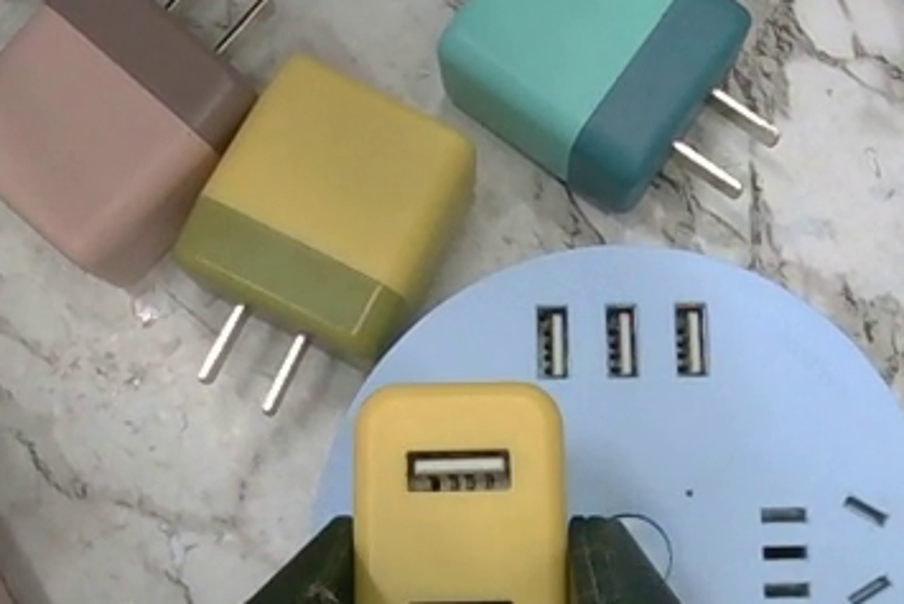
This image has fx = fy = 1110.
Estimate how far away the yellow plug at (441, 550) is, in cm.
13.2
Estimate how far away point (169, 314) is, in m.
0.22
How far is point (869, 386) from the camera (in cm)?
19.1
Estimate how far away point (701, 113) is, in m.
0.23
